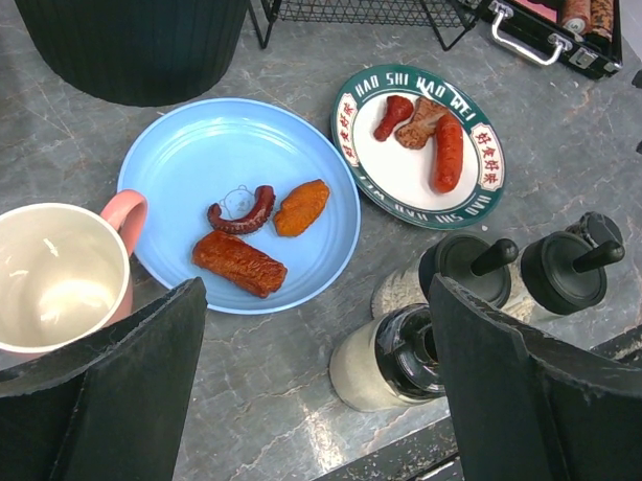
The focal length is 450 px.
<question>Suppose the robot wants the blue plate @ column 219, row 152 dead centre in its view. Should it rotate the camera right or left?</question>
<answer>left</answer>
<question>Trimming one side off the image so that the mug is cut out, which side goes, the right or left?</question>
<answer>left</answer>
<question>To push the blue plate @ column 219, row 152 aside, should the gripper travel along the right or left part of the frame?</question>
<answer>left</answer>
<question>Does moving the mug to the image centre require increasing its x-coordinate?</question>
<answer>yes</answer>
